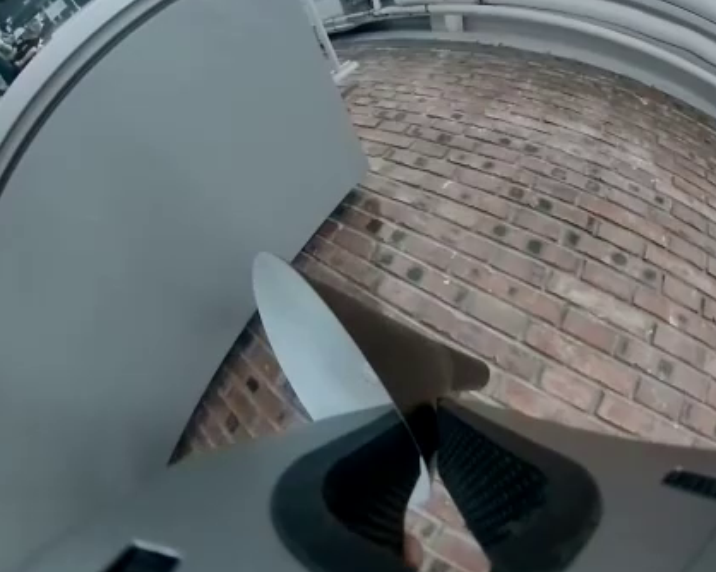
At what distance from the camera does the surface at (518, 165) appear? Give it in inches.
The surface at (518, 165) sits about 20.9 in away.

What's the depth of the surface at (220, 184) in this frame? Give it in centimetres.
Around 38.5 cm.

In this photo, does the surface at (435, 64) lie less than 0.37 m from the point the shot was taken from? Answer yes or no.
no

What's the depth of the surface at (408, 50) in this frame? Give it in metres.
Somewhere near 1.000 m.

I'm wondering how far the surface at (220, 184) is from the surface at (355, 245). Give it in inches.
Best guess: 12.5 in.

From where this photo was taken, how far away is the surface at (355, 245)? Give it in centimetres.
I'd estimate 61.4 cm.

